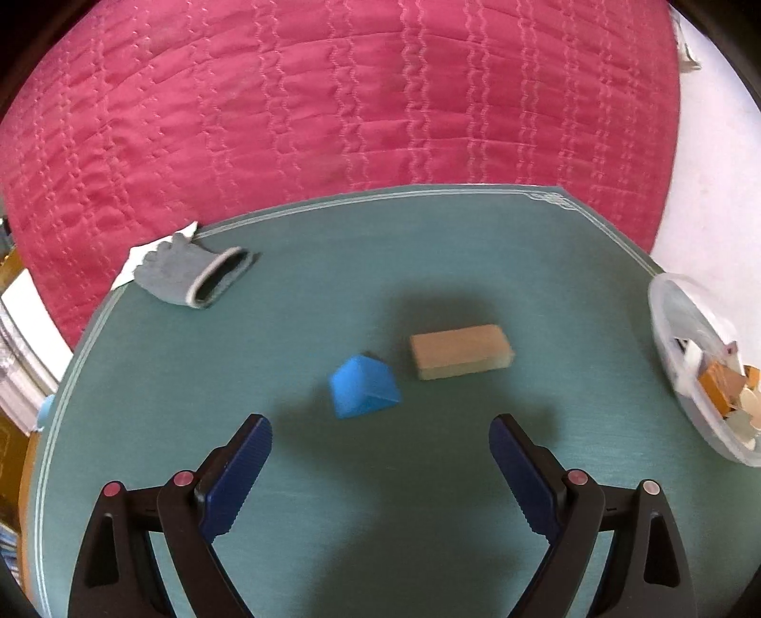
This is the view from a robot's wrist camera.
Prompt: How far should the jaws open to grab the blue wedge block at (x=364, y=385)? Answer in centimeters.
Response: Approx. 4.0 centimeters

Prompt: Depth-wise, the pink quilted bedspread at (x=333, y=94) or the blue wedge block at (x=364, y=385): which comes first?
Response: The blue wedge block

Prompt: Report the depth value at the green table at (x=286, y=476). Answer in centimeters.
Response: Approx. 13.8 centimeters

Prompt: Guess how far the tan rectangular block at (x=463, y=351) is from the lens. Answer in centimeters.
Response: Approx. 17.3 centimeters

